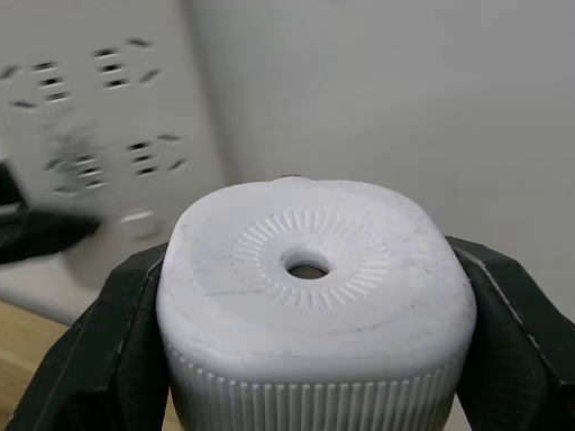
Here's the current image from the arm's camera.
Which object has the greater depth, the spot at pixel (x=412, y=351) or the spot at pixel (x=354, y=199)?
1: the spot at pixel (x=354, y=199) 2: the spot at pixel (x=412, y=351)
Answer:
1: the spot at pixel (x=354, y=199)
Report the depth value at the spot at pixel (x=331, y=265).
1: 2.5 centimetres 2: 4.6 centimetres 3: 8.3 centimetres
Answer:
3: 8.3 centimetres
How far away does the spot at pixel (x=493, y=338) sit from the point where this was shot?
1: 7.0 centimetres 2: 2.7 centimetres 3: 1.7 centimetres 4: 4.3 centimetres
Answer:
1: 7.0 centimetres
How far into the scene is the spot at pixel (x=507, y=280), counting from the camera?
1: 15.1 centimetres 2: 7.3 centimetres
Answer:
2: 7.3 centimetres
